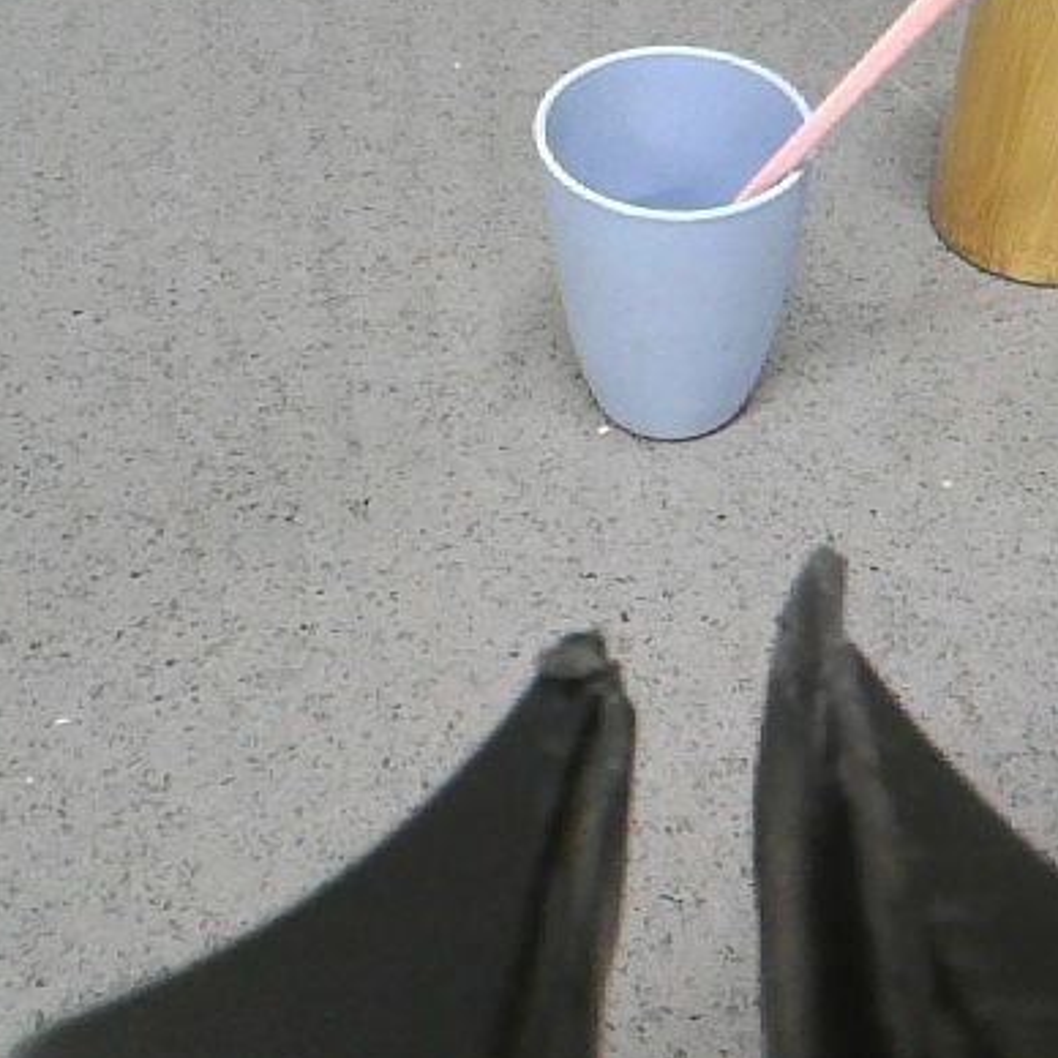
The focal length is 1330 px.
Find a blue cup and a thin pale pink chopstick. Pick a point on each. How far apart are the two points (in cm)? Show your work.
Blue cup: pixel (677, 274), depth ≈ 36.3 cm
Thin pale pink chopstick: pixel (816, 124), depth ≈ 34.1 cm
Offset in the image plane ≈ 5.1 cm
Depth offset = 36.3 − 34.1 = 2.2 cm
Distance = √(offset in the image plane² + depth offset²) = √(5.1² + 2.2²) = 5.6 cm
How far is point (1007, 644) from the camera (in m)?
0.39
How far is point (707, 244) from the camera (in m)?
0.35
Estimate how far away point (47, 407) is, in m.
0.43
